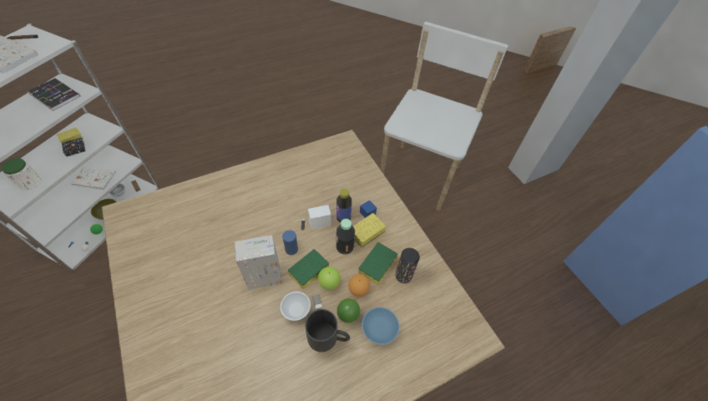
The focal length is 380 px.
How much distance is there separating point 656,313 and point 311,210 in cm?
188.3

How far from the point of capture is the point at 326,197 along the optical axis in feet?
4.385

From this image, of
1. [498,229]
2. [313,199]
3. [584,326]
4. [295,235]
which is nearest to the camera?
[295,235]

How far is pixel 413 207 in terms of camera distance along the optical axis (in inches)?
88.30

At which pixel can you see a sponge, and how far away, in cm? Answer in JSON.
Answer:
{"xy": [368, 230], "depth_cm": 122.1}

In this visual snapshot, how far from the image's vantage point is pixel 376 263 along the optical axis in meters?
1.152

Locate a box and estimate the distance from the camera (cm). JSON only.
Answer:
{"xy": [320, 217], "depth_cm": 120.9}

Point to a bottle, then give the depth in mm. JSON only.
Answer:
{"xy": [343, 205], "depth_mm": 1196}

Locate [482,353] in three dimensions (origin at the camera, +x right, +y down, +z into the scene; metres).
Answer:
(0.352, 0.421, 1.037)

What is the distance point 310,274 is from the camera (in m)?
1.122

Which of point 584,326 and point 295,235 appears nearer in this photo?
point 295,235

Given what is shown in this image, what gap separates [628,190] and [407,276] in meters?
2.065

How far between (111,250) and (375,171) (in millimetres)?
910

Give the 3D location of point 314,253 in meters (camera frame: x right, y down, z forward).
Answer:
(-0.122, 0.164, 1.165)

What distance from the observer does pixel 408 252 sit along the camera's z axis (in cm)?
106.4

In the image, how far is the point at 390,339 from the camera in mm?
1031

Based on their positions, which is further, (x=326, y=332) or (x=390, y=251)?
(x=390, y=251)

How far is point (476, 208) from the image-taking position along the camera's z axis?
2.259 m

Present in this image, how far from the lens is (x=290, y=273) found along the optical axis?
3.681 feet

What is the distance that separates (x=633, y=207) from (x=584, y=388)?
2.715ft
